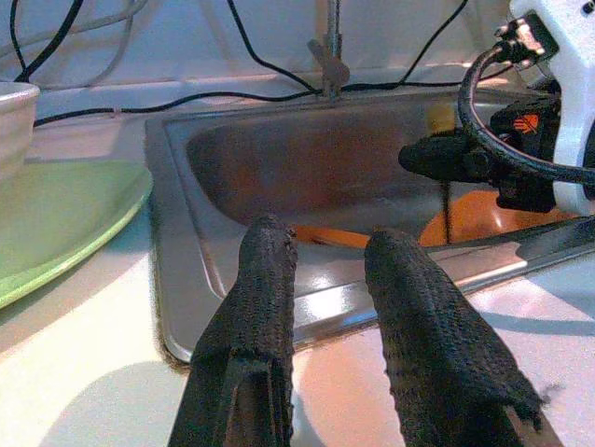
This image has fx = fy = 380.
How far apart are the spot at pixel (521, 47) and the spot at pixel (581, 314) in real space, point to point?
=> The vector from the spot at pixel (521, 47) to the spot at pixel (581, 314) has a length of 114 millimetres.
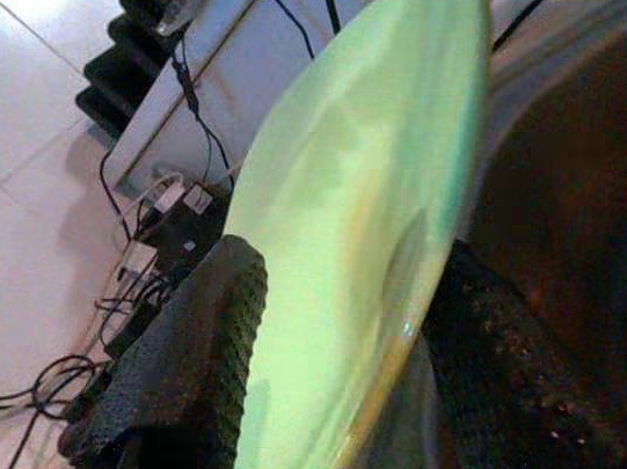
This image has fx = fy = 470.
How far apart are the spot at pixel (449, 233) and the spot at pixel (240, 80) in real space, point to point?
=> The vector from the spot at pixel (449, 233) to the spot at pixel (240, 80) has a length of 521 millimetres.
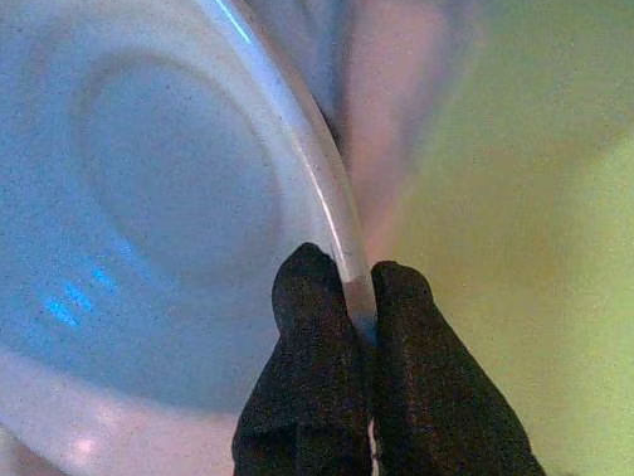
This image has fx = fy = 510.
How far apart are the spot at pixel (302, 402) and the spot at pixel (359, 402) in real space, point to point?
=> The vector from the spot at pixel (302, 402) to the spot at pixel (359, 402) has a length of 7 millimetres.
